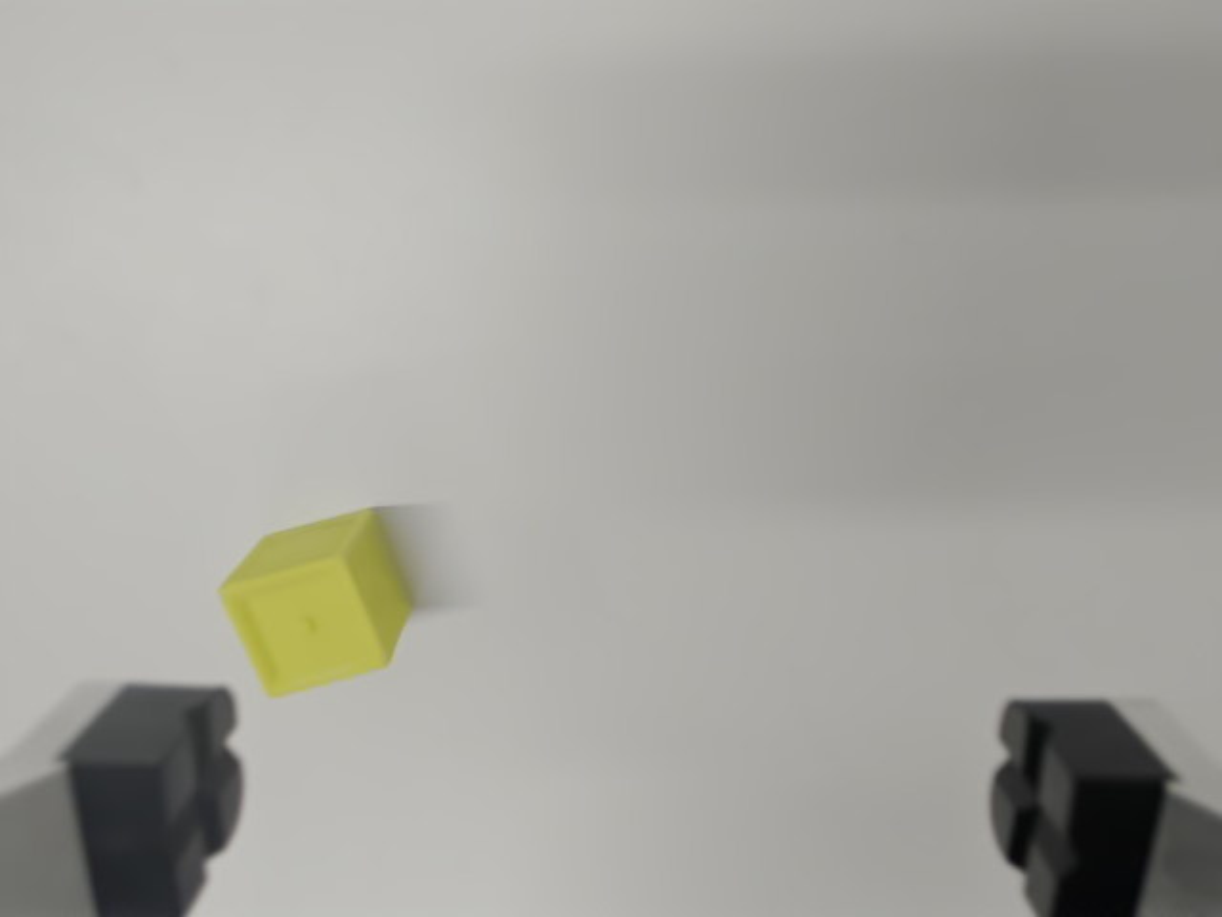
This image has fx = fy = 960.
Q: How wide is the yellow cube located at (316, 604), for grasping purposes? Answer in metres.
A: 0.074 metres
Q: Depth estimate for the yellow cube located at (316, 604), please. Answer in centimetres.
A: 40.5 centimetres
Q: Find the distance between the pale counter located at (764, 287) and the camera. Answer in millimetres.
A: 415 millimetres
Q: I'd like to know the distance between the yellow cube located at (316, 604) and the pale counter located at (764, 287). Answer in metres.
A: 0.232 metres
